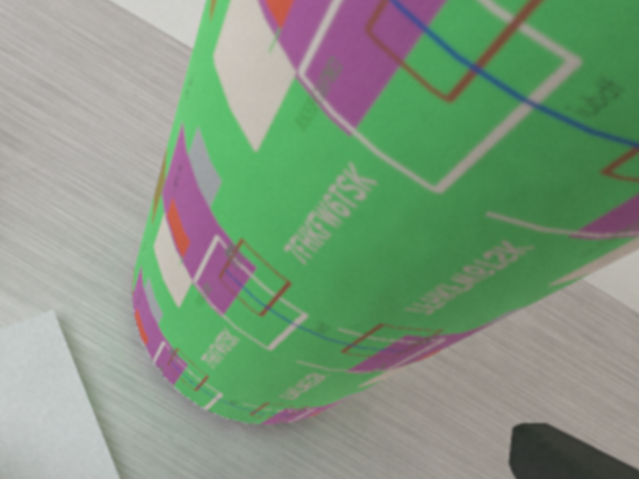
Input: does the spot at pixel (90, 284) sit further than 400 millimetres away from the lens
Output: No.
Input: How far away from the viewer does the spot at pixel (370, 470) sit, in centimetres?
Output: Roughly 16.2 centimetres.
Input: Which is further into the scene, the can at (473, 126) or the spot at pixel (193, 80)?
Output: The spot at pixel (193, 80).
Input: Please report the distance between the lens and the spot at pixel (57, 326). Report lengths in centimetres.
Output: Roughly 14.9 centimetres.
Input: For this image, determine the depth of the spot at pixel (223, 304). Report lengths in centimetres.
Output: Roughly 10.3 centimetres.
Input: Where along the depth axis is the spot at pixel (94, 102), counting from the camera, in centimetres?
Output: Roughly 17.3 centimetres.
